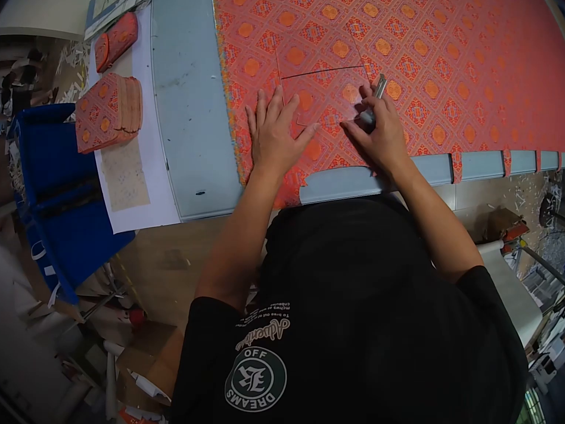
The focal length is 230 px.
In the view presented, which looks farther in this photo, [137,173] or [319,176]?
[137,173]

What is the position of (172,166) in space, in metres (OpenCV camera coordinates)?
(-0.265, -0.108, 0.493)

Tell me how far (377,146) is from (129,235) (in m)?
2.081

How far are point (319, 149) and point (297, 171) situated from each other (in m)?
0.063

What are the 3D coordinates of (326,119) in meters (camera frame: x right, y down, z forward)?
(0.085, -0.181, 0.411)

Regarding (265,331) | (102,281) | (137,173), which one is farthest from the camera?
(102,281)

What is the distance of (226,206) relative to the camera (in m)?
0.506

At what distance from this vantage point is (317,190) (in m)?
0.454

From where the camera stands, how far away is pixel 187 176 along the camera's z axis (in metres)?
0.494

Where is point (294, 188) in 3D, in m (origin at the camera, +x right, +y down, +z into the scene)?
(0.025, -0.047, 0.458)

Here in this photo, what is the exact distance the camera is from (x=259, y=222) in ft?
1.281

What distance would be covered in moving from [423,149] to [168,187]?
1.937 feet

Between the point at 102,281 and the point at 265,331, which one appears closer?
the point at 265,331

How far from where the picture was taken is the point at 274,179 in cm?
40.7

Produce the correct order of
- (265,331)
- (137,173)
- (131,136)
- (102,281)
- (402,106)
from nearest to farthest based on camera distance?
1. (265,331)
2. (402,106)
3. (131,136)
4. (137,173)
5. (102,281)

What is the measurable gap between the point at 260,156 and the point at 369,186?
22.9 cm

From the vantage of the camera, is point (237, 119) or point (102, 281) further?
point (102, 281)

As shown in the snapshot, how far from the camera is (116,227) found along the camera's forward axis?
0.598 metres

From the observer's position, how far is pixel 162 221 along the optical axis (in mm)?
547

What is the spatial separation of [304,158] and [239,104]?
0.176 m

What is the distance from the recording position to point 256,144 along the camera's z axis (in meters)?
0.412

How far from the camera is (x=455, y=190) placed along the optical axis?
3.947 ft

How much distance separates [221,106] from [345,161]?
0.925ft
